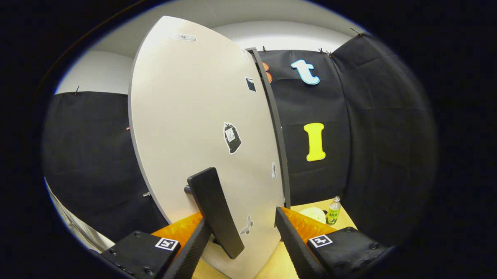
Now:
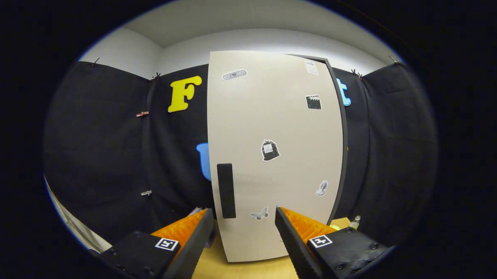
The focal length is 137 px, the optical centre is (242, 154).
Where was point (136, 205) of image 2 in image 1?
[138, 207]
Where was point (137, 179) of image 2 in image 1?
[137, 183]
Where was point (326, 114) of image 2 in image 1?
[248, 103]
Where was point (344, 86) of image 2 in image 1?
[310, 66]
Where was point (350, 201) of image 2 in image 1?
[342, 181]
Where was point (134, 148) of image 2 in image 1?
[130, 157]
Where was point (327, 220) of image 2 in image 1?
[283, 201]
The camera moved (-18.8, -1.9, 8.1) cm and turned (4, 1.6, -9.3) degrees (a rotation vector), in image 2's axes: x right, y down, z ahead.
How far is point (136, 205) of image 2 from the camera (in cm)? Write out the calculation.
Match in image 1: (138, 207)
Lens distortion: too large to triangulate
Depth by eye ≈ 69.0 cm
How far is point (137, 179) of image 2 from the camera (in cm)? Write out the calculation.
Match in image 1: (137, 183)
Lens distortion: too large to triangulate
Depth by eye ≈ 75.1 cm
